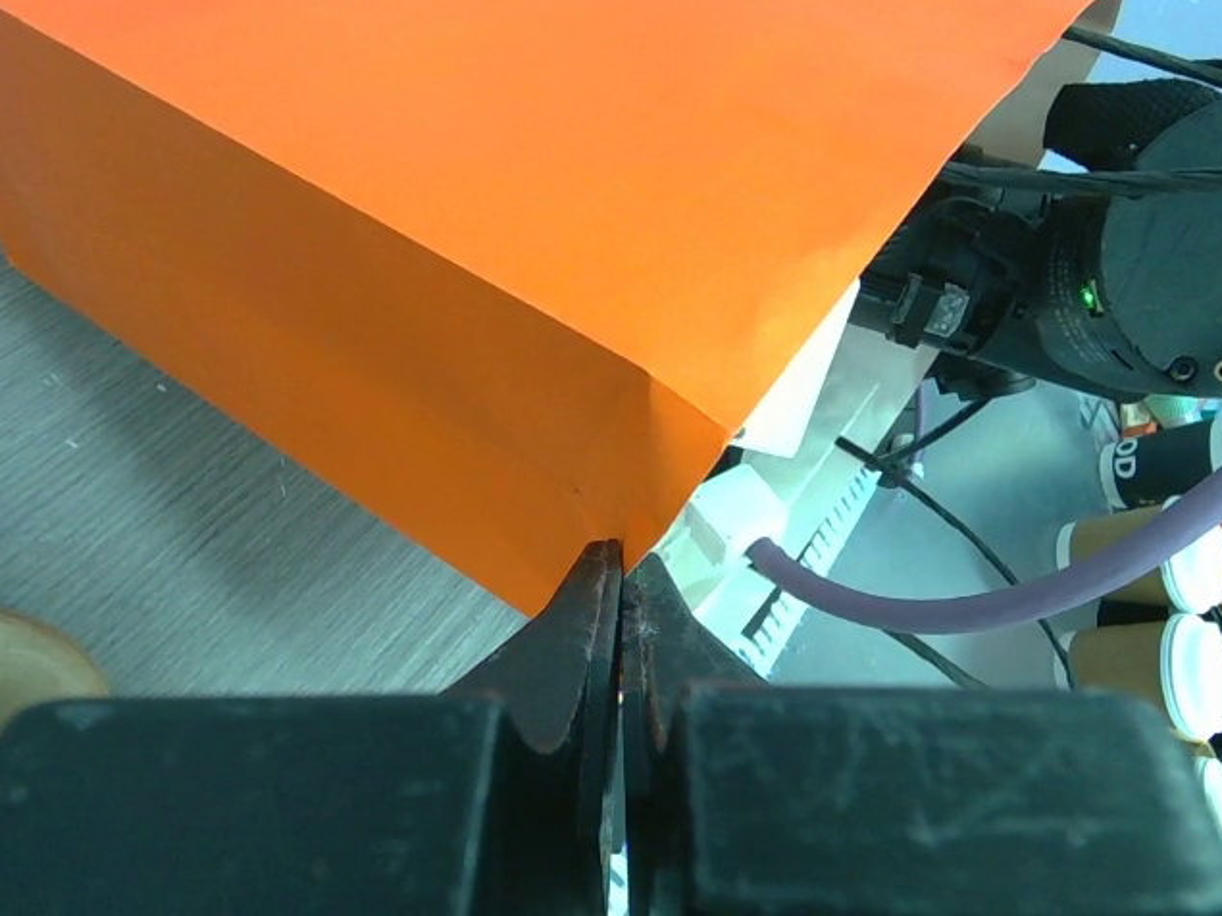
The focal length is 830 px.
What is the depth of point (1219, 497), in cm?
14.0
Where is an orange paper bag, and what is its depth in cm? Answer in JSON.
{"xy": [480, 228], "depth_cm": 12.9}
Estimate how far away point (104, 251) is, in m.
0.210
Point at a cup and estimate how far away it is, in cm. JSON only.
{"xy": [1184, 587], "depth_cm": 61.9}
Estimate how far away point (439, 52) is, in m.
0.149
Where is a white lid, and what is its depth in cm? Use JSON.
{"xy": [1199, 684], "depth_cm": 60.7}
